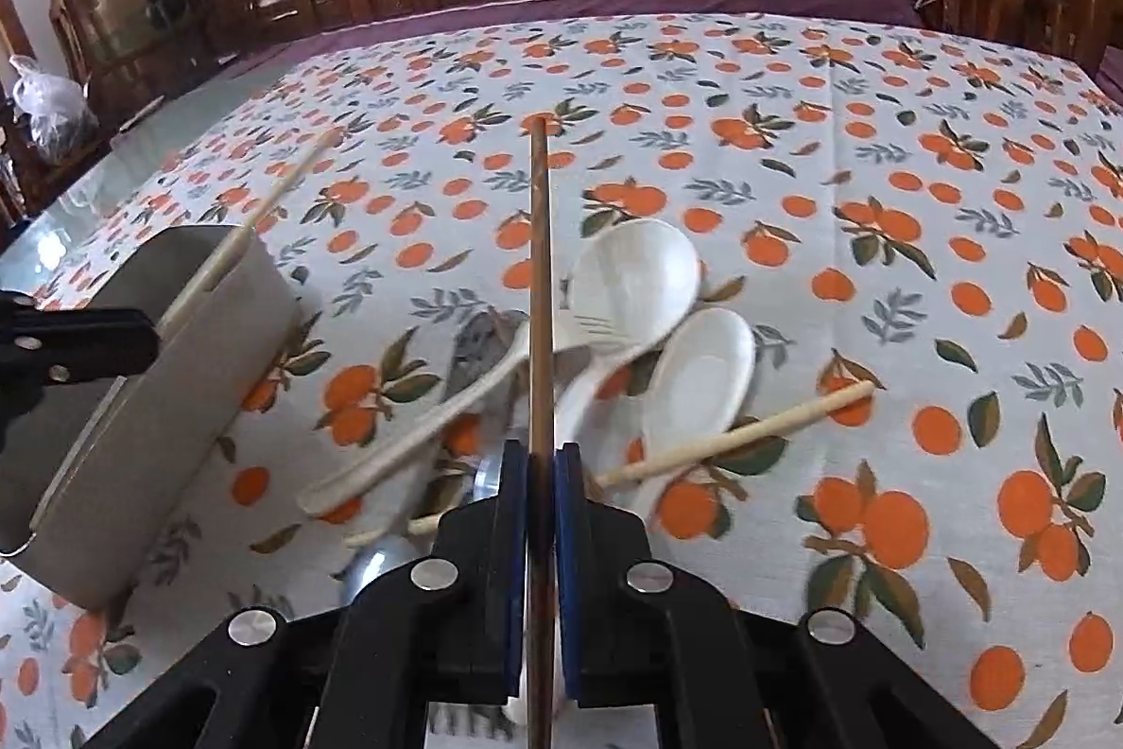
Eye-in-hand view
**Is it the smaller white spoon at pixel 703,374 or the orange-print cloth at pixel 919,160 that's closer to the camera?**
smaller white spoon

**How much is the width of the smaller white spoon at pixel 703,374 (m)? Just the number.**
0.034

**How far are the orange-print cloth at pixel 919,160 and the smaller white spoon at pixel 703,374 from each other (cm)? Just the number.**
22.5

